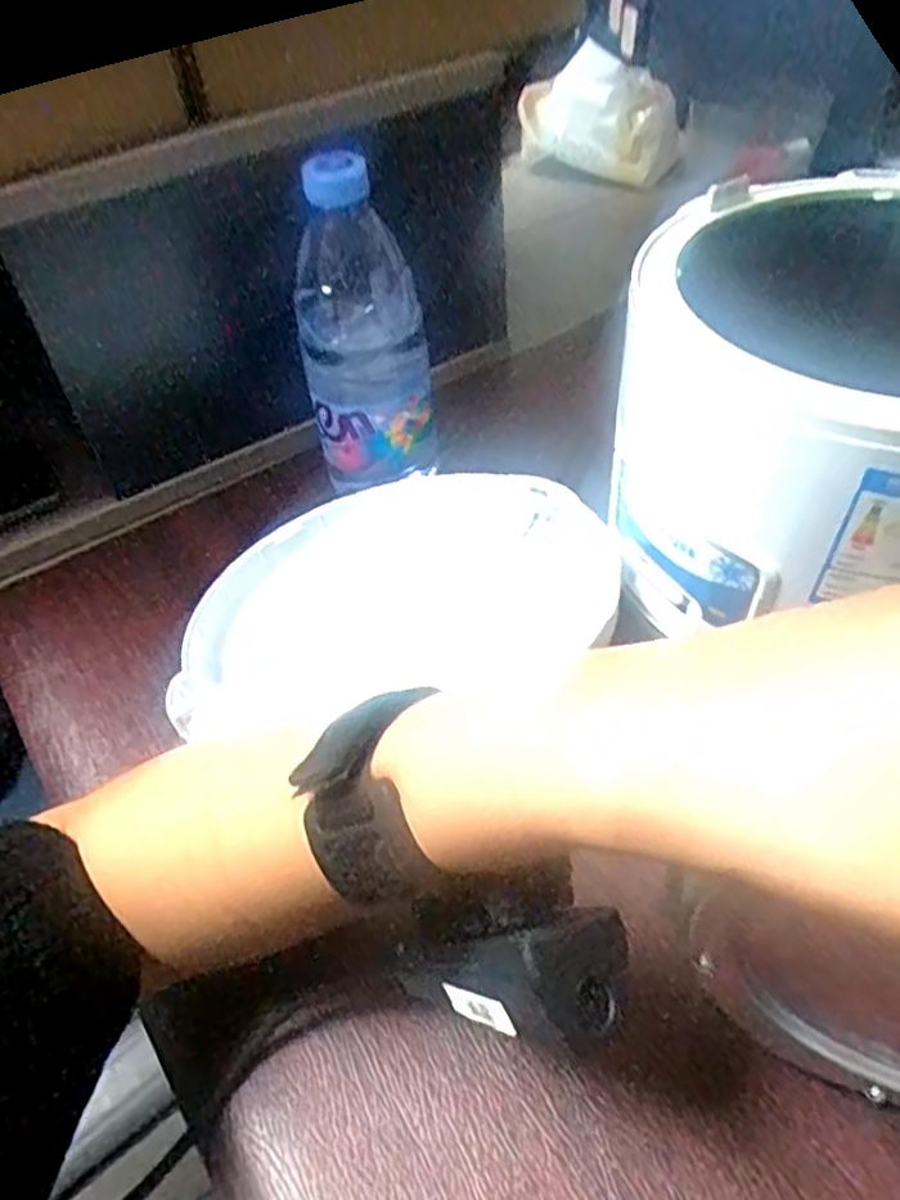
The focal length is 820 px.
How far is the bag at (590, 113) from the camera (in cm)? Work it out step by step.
Opposite edges: (518, 112), (676, 112)
Real span ≈ 15.6 cm
Span in the image = 676 − 518 = 158 px
Depth = focal length × real span ÷ span in the image = 820 × 15.6 ÷ 158 = 81.0 cm
